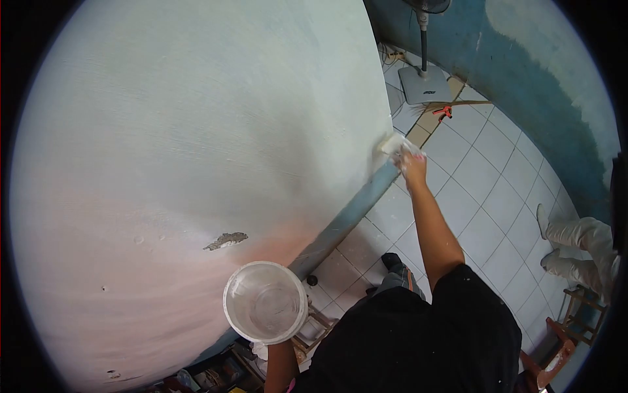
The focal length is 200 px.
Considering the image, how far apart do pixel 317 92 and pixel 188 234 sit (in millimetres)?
307

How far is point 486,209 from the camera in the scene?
970mm

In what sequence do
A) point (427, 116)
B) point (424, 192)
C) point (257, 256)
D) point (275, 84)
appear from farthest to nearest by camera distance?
point (427, 116)
point (257, 256)
point (424, 192)
point (275, 84)

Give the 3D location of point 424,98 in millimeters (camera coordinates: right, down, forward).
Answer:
(756, -751, 1143)

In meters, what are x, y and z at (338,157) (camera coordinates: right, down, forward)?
(0.048, -0.114, 0.482)

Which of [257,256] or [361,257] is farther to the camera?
[361,257]

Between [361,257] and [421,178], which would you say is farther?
[361,257]

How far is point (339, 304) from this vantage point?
4.242 feet

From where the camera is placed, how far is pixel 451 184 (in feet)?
3.485

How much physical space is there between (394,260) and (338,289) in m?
0.429

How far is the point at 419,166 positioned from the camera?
0.386 m

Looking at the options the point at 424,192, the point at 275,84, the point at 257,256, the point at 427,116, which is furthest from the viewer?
the point at 427,116

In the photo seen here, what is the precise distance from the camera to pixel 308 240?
77.0cm

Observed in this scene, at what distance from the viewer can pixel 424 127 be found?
1177 millimetres

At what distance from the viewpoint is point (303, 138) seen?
341 millimetres

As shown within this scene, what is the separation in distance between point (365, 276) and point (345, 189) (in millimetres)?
808

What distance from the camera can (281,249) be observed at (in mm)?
634

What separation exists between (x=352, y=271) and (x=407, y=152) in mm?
1042

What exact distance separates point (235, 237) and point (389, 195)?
3.505 feet

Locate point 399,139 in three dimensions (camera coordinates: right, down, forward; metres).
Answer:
(0.211, -0.168, 0.480)

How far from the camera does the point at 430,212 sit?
0.368m

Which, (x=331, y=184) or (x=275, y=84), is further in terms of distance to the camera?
(x=331, y=184)

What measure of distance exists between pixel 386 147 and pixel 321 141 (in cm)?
21.5
